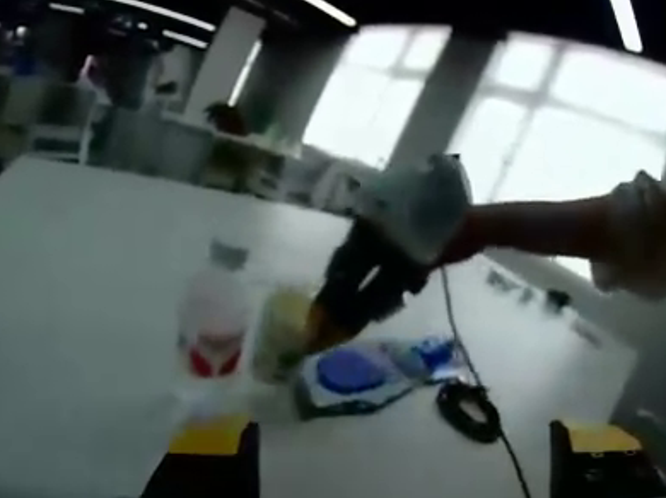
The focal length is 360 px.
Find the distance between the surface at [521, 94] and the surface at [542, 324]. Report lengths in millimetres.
About 2254 millimetres.

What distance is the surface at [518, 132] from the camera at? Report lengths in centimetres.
I'd estimate 251.7 centimetres.

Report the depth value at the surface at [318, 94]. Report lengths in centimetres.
Around 463.1 centimetres.

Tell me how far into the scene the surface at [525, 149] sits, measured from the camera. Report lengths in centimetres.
Estimated at 246.4 centimetres.

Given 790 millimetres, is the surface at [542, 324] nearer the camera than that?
No.

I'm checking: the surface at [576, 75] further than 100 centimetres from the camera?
Yes.

